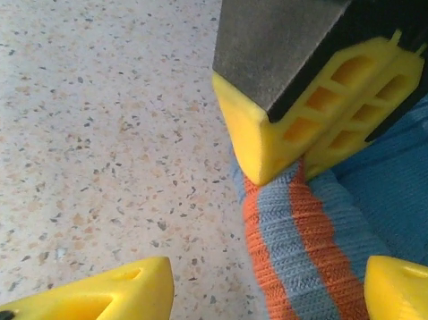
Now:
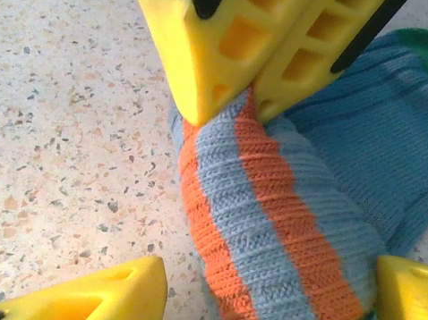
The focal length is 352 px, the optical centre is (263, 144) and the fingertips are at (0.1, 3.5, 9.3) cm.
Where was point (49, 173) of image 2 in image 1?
[107, 194]
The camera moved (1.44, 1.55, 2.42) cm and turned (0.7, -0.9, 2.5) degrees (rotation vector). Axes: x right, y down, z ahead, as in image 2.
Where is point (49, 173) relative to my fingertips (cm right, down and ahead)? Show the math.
In image 1: (107, 194)
Lens distortion: small
Without the rotation = (107, 194) rotated by (-0.7, 0.9, -2.5) degrees = (116, 205)
Parallax in x = 116 − 49 = 67 px
Pixels from centre = 116 − 263 = -147 px
Depth = (focal length × move right − pixels from centre × move ahead) / parallax = (352 × 1.44 − (-147) × 2.42) / 67 = (506.88 − (-355.74)) / 67 = 862.62 / 67 = 12.9 cm
Right of the camera = (x − centre x) × depth / focal length = (49 − 263) × 12.9 / 352 = -7.8 cm
Down from the camera = (y − centre y) × depth / focal length = (173 − 144) × 12.9 / 352 = 1.1 cm
From the fingertips = (right, down, depth) − fingertips = (-7.8, 1.1, 12.9) − (0.1, 3.5, 9.3) = (-7.9, -2.4, 3.6) cm
Would closing now pinch that exact spot? no
